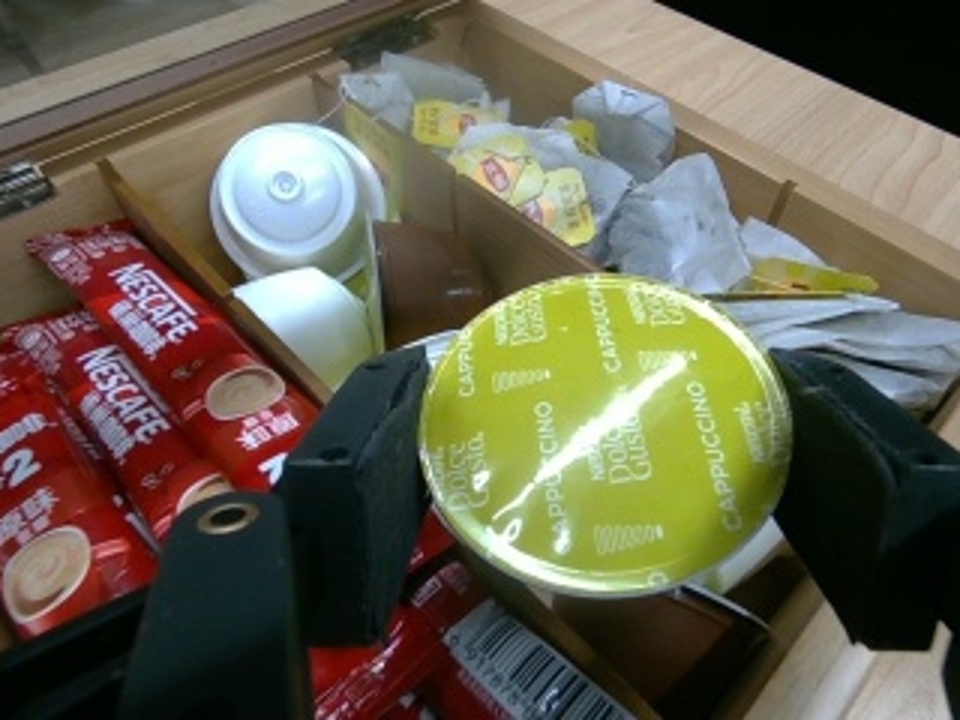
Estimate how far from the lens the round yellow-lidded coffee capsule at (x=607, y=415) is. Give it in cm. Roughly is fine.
around 8 cm
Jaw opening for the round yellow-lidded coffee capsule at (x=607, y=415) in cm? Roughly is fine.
around 5 cm
